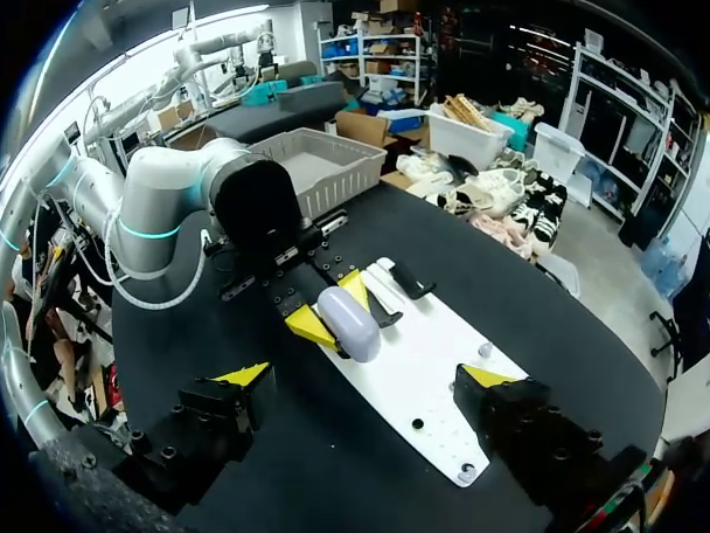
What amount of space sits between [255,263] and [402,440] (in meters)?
0.233

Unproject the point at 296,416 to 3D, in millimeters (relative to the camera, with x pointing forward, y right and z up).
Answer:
(239, -70, -171)

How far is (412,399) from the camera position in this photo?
23.8 centimetres

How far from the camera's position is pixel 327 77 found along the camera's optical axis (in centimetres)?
337.8

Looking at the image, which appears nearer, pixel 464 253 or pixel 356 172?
pixel 464 253

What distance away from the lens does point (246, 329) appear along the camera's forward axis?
319 millimetres

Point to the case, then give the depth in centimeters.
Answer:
[350,323], 14.3 centimeters

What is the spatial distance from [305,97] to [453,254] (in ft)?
4.059

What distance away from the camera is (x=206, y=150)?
280 mm

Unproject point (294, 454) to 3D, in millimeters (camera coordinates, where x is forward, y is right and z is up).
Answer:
(210, -70, -207)

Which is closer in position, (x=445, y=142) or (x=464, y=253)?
(x=464, y=253)

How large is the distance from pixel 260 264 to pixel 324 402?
171 millimetres

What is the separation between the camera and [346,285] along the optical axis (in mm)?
174

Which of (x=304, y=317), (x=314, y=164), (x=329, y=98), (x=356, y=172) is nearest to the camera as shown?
(x=304, y=317)

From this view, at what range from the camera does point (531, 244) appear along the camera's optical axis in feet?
2.168

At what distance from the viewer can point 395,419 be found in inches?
8.89

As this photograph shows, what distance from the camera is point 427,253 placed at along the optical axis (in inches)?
15.29

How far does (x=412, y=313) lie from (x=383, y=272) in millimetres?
78
